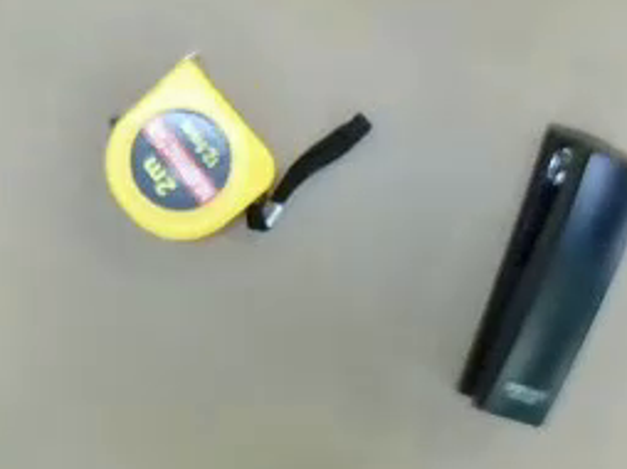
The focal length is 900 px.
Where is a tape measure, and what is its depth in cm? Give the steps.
Position in the image: (191, 169)
Endpoints: (163, 80), (283, 204)
Apparent size = sqrt((283 - 163)^2 + (204 - 80)^2) = 173 px
Real size ≈ 6.9 cm
Distance = focal length * real size / apparent size = 900 * 6.9 / 173 = 35.9 cm
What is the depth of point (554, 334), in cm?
32.5
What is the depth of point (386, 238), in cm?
36.4
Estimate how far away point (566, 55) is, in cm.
34.9
